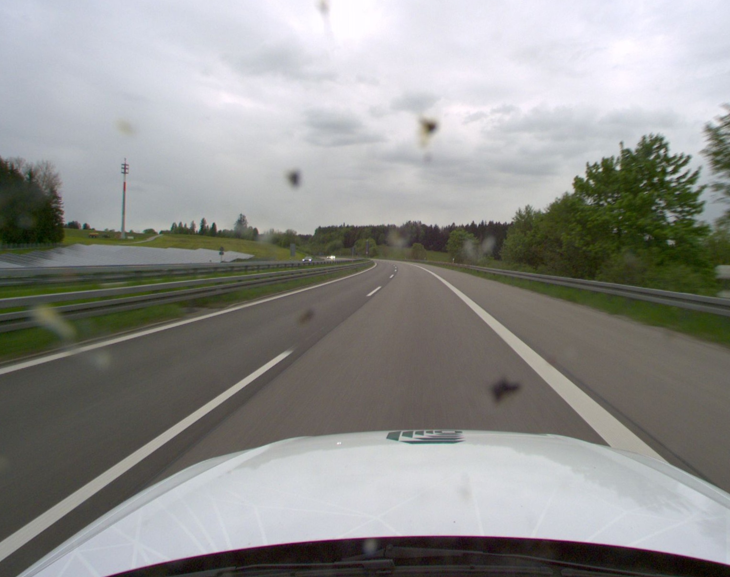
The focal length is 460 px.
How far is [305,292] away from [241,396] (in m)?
17.3

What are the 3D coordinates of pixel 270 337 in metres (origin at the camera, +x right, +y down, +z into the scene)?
(-1.83, 0.94, 9.60)

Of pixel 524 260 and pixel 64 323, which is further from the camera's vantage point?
pixel 524 260

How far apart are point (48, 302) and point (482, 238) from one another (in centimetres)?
7244

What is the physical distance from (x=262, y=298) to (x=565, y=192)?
103 feet

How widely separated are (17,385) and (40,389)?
0.52 m

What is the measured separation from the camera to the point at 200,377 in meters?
6.55

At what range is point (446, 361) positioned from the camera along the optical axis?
6.74m

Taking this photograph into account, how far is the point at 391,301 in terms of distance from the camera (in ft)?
55.0

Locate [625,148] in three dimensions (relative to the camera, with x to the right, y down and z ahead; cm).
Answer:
(1756, -923, 2881)

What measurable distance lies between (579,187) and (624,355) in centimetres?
2854

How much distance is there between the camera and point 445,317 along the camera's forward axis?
11684mm

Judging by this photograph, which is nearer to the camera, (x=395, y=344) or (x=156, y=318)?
(x=395, y=344)

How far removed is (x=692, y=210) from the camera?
26.0m

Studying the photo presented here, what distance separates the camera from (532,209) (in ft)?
176

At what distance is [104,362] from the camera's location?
775 centimetres

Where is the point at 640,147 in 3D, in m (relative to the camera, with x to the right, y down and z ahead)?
(18.13, -9.12, 28.02)

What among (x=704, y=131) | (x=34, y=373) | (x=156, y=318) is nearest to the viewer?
(x=34, y=373)

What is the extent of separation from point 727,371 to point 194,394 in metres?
6.57

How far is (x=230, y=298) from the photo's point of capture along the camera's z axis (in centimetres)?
1708

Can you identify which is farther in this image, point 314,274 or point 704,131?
point 314,274

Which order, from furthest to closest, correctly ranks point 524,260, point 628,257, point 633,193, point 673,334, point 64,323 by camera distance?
1. point 524,260
2. point 633,193
3. point 628,257
4. point 64,323
5. point 673,334

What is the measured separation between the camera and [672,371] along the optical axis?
5.65m
